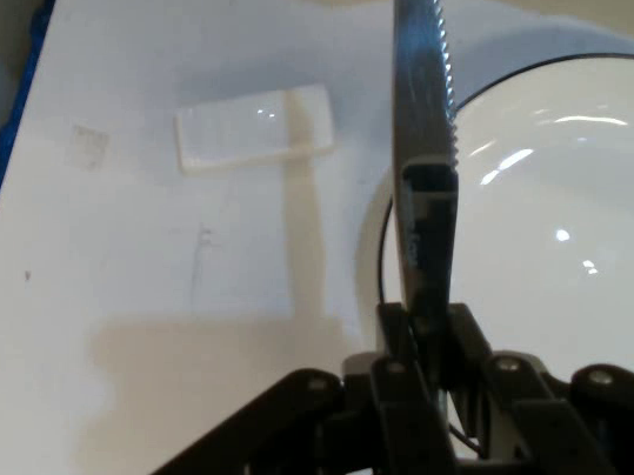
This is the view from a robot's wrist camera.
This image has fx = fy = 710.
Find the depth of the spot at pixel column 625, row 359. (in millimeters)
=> It's roughly 327 mm from the lens.
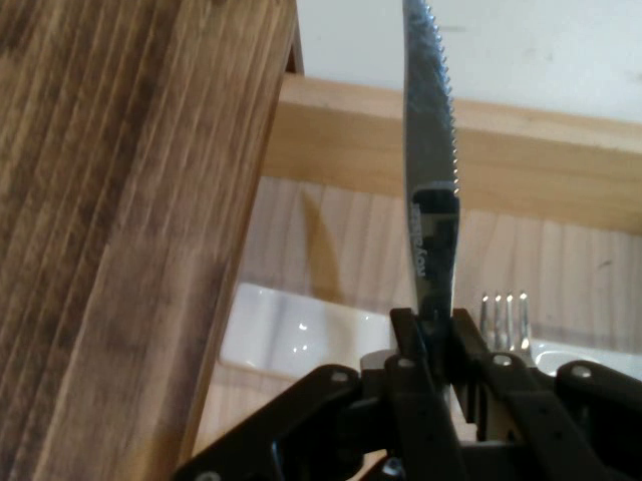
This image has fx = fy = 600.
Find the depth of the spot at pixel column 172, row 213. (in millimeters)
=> It's roughly 240 mm from the lens.
